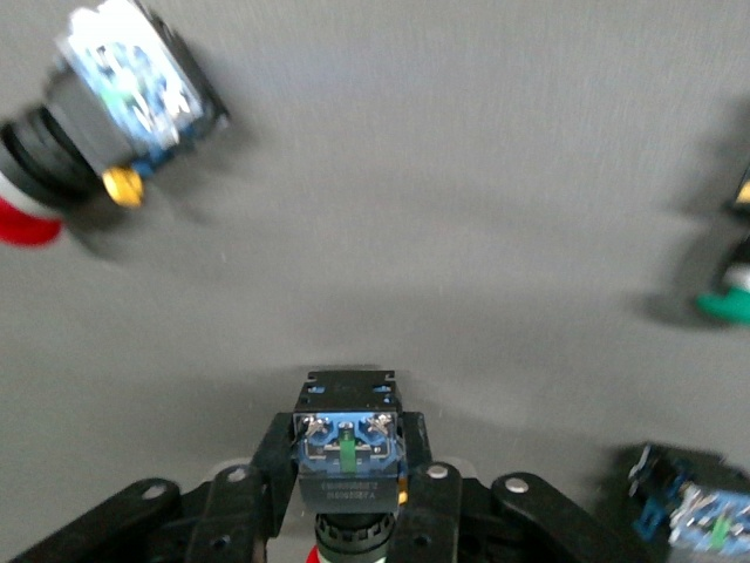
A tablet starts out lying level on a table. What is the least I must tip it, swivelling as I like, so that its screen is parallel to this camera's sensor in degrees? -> approximately 15 degrees
